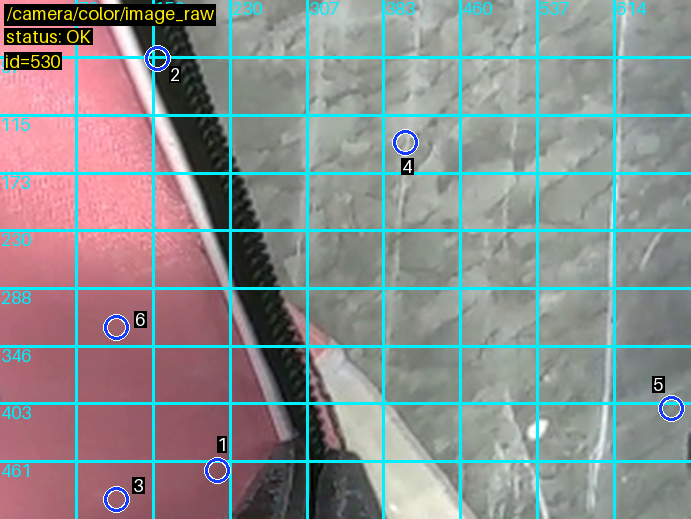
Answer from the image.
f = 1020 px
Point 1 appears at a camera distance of 0.20m.
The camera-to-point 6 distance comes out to 0.20m.
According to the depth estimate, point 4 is 0.28m from the camera.
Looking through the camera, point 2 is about 0.19m away.
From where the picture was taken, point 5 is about 0.32m away.
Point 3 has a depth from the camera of 0.20m.
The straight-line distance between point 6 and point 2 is 0.05m.
